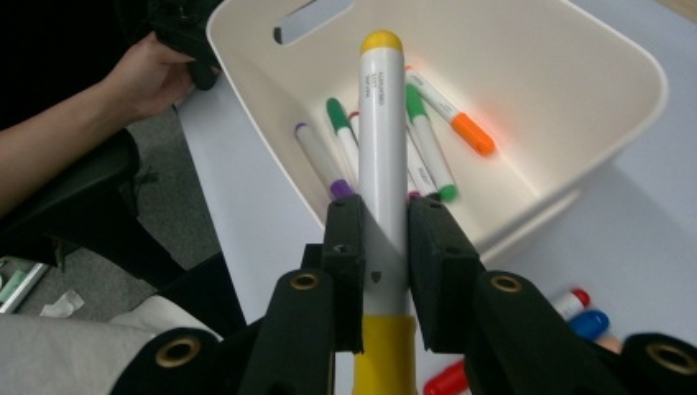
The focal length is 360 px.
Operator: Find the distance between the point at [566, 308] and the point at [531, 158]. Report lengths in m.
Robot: 0.119
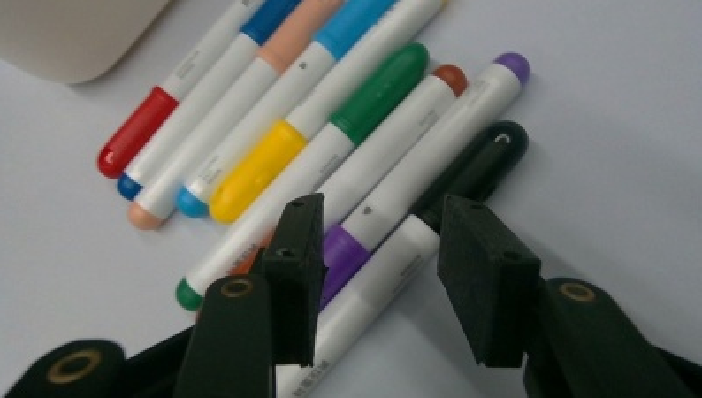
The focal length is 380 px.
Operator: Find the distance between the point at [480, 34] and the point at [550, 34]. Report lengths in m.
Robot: 0.026
